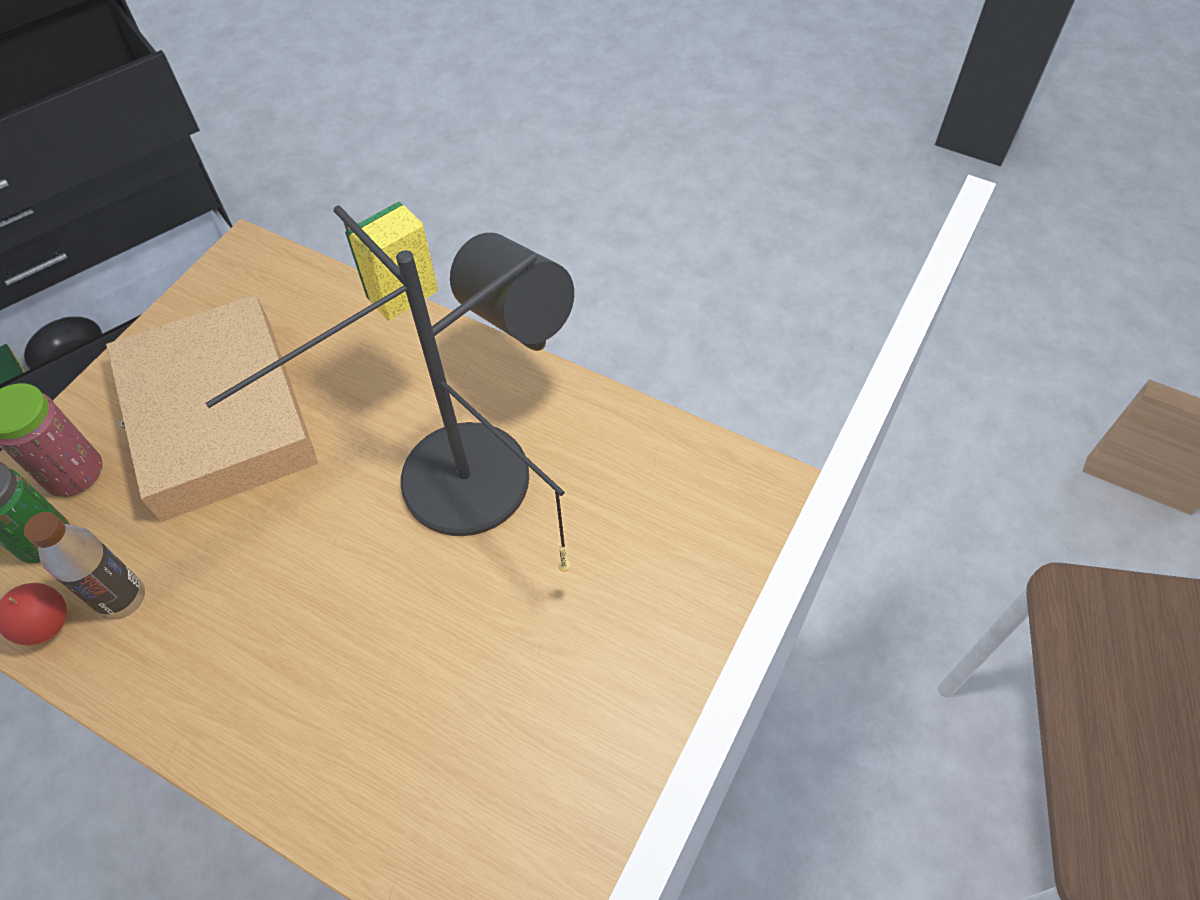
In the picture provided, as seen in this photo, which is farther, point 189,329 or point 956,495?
point 956,495

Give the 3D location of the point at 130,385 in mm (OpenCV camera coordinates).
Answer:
(-529, -73, 1067)

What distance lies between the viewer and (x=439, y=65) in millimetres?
2566

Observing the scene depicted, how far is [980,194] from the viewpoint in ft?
2.231

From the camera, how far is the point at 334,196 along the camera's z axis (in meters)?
2.305

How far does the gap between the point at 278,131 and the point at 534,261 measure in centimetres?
185.9

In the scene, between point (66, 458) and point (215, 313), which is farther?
point (215, 313)

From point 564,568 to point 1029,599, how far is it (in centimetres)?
68.6

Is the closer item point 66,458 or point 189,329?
point 66,458

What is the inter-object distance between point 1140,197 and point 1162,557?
971mm

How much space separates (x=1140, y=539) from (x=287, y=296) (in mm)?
1568

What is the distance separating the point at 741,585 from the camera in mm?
983

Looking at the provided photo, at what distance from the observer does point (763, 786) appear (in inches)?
61.22

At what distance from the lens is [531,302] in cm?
89.7

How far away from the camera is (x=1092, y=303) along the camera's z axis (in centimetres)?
208.4

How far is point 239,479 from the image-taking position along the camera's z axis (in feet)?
3.389

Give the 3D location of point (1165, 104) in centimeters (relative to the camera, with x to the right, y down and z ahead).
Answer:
(145.0, -88.6, 242.8)
